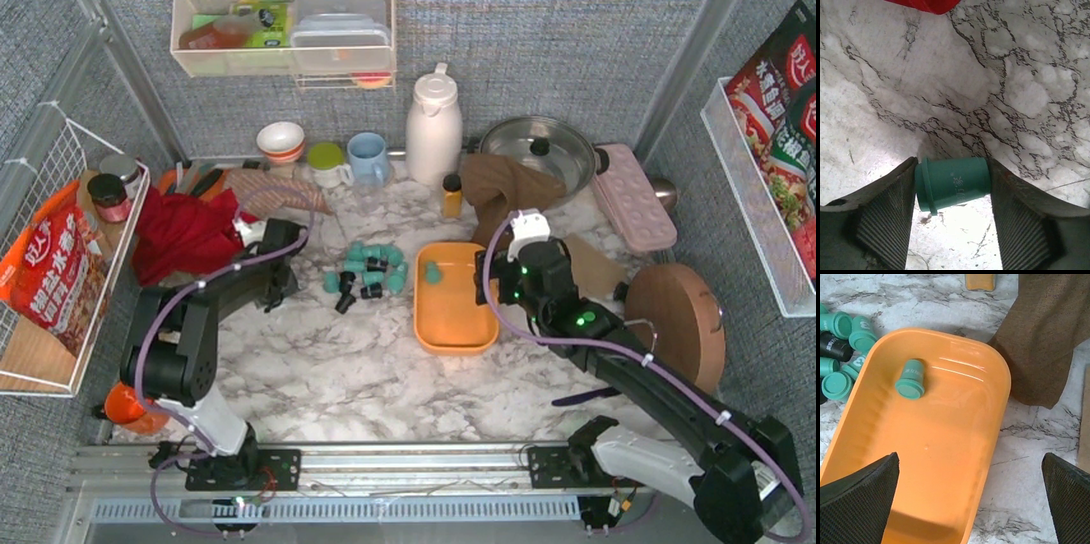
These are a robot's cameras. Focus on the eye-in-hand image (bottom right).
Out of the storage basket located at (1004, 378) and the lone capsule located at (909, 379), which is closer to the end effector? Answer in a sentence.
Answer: That's the storage basket.
